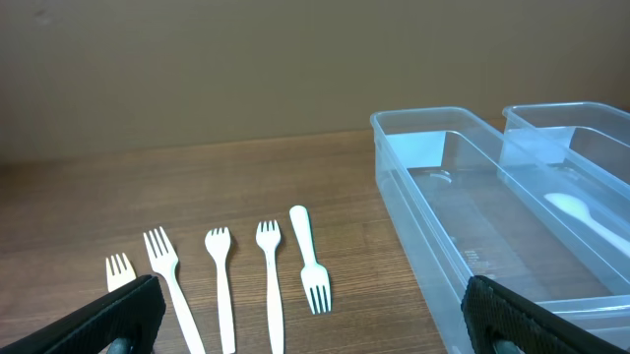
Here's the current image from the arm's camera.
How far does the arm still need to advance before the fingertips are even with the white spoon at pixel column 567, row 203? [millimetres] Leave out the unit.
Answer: 212
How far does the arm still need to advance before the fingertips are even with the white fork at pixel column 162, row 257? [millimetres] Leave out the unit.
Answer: 209
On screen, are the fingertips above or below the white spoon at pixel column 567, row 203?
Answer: below
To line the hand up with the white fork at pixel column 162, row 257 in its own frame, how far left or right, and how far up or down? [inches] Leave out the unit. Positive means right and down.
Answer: -6.7, +6.4
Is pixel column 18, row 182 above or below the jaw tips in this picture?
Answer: above
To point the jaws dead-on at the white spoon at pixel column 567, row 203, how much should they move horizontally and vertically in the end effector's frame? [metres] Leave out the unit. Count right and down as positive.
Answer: +0.261, +0.095
